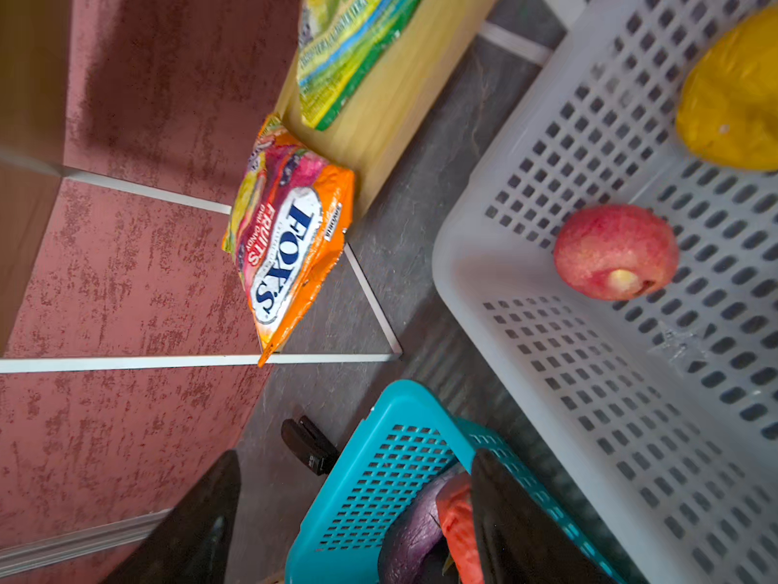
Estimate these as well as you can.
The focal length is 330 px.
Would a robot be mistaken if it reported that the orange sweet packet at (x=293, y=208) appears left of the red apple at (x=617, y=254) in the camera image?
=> No.
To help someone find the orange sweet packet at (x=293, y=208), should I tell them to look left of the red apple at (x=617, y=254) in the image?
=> Yes.
